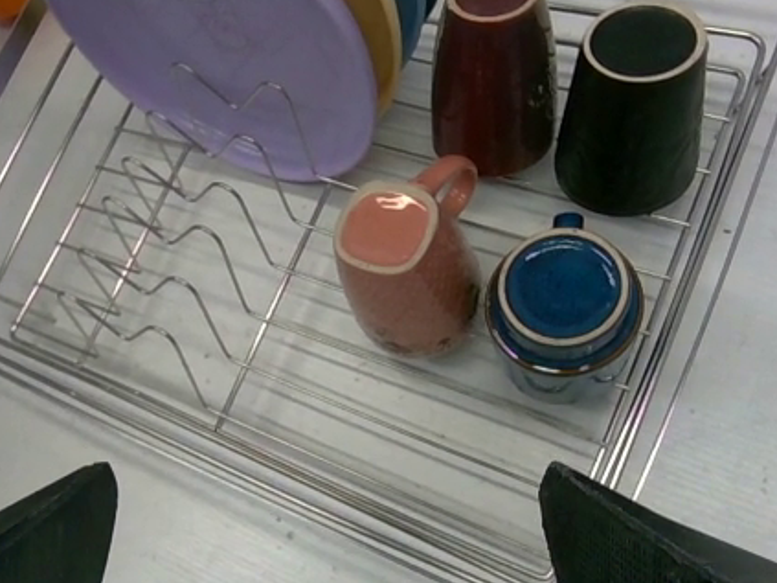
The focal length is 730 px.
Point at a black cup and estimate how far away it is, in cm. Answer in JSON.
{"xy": [630, 102], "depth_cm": 30.5}
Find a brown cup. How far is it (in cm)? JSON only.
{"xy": [495, 65], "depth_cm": 33.0}
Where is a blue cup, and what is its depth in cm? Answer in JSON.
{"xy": [564, 300], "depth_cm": 28.6}
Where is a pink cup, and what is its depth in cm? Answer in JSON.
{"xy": [403, 267], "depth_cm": 30.0}
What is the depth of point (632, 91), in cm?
29.9
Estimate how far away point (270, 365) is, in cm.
43.5
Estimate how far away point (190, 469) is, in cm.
43.6
